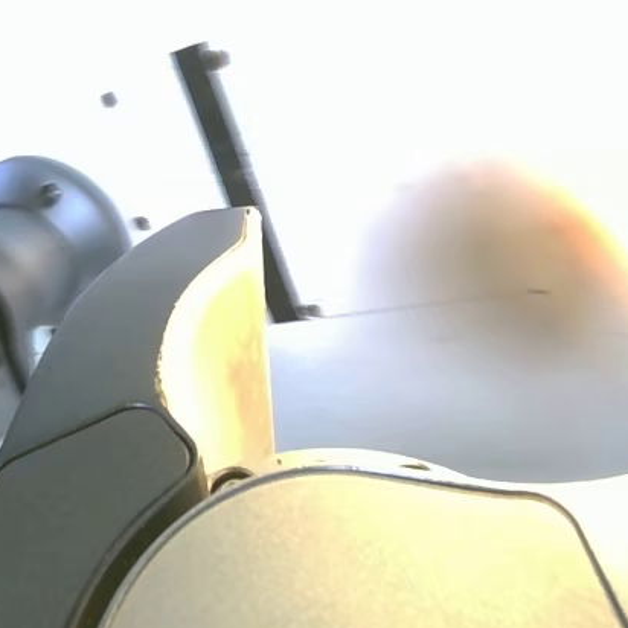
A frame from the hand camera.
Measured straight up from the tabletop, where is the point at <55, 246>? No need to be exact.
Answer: approximately 1 inch
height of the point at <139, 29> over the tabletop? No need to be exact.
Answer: approximately 0 inches
